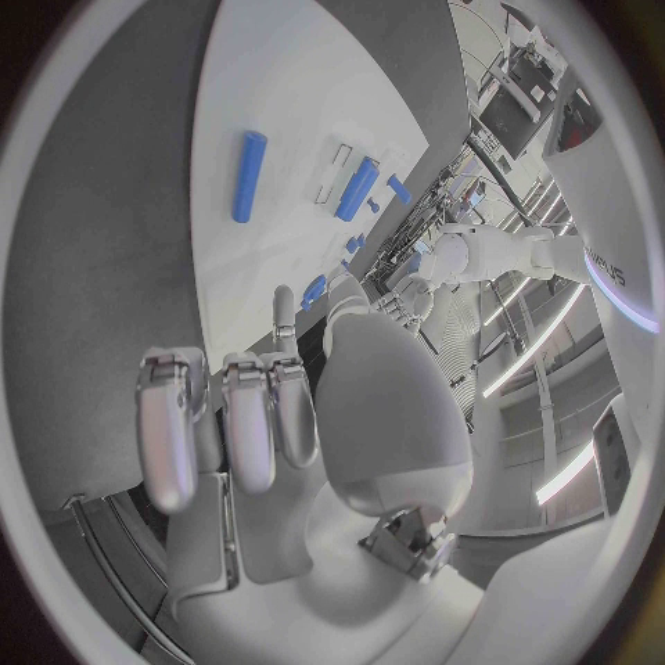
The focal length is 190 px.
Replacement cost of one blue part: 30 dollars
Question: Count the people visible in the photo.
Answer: None.

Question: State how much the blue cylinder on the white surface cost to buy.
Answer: Can't tell from the photo.

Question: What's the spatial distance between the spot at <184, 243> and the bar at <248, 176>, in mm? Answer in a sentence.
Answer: In the real scene, the spot at <184, 243> and the bar at <248, 176> are separated by 64 millimetres, point to point.

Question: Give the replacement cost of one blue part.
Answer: 30 dollars

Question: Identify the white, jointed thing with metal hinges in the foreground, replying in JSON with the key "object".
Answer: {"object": "robot hand"}

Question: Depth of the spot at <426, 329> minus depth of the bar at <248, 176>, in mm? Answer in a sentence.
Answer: With the bar at <248, 176> set to zero depth, the spot at <426, 329> sits at 695 millimetres.

